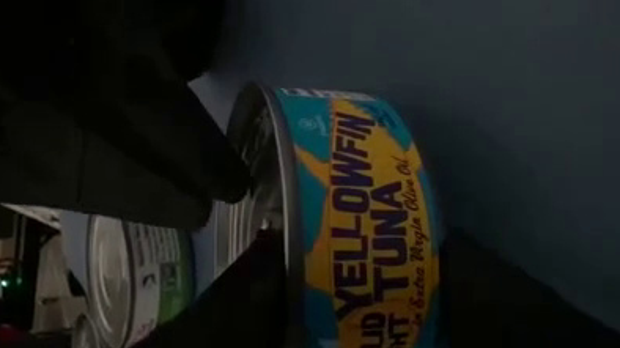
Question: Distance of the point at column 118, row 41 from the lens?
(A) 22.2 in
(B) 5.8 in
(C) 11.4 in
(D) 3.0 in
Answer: (B)

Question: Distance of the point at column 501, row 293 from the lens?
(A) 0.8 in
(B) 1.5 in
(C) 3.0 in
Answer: (C)

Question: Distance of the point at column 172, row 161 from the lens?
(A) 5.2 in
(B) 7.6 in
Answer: (A)

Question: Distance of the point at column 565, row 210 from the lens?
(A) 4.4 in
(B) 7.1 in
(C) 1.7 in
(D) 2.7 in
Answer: (A)

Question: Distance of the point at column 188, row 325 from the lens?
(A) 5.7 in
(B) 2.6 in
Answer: (B)

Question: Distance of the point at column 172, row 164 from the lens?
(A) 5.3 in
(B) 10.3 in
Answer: (A)

